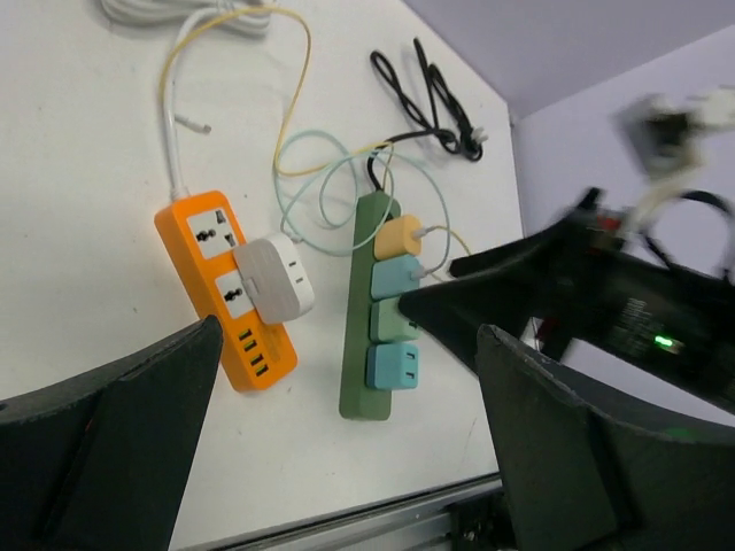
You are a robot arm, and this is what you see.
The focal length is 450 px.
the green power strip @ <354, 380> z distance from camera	44 cm
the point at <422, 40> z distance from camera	71 cm
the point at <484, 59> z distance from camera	82 cm
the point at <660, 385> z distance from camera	73 cm
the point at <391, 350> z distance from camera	42 cm
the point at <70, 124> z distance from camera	31 cm
